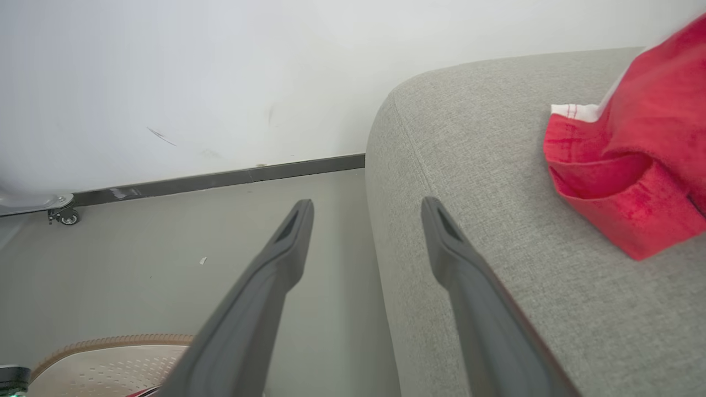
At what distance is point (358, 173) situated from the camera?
715 millimetres

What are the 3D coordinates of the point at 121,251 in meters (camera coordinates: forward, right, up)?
(0.596, -0.522, -0.126)

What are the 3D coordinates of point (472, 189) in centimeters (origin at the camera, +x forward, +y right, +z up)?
(18.7, 8.2, 0.4)

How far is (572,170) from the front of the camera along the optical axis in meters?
0.138

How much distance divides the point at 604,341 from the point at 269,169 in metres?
0.684

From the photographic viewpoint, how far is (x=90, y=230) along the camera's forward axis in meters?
0.645

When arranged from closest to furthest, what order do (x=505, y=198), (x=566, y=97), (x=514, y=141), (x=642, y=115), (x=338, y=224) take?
(x=642, y=115)
(x=505, y=198)
(x=514, y=141)
(x=566, y=97)
(x=338, y=224)

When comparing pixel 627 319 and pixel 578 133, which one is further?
pixel 578 133

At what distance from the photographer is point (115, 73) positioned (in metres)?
0.501

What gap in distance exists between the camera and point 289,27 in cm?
48.5

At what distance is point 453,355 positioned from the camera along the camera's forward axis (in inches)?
6.09

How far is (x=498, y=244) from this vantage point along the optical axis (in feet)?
0.518

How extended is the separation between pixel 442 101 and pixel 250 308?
25.6 cm

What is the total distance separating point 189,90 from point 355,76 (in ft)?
1.108

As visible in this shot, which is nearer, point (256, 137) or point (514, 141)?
point (514, 141)

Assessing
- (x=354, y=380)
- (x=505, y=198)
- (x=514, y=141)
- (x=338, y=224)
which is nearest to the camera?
(x=505, y=198)

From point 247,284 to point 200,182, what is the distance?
0.737 metres

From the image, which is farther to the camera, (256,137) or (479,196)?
(256,137)

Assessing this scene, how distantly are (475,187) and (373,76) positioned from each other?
451mm

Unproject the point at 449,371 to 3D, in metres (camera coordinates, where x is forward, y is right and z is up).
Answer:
(0.155, 0.056, -0.102)

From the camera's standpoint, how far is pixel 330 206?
0.644 m

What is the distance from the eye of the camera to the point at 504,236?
0.159 metres

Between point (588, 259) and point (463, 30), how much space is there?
0.526 meters
